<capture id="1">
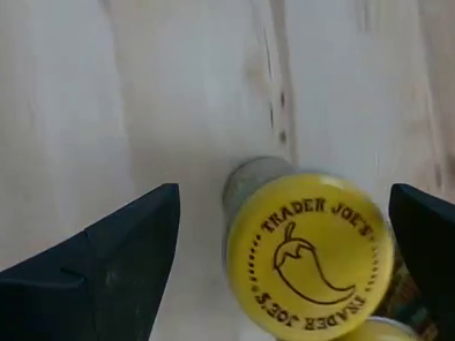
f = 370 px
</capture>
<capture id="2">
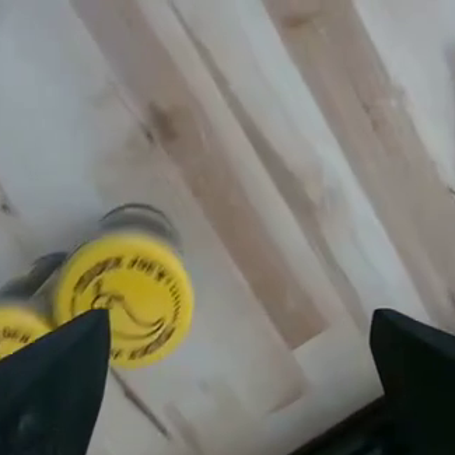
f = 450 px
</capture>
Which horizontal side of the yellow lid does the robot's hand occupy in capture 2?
right
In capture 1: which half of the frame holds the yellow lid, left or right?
right
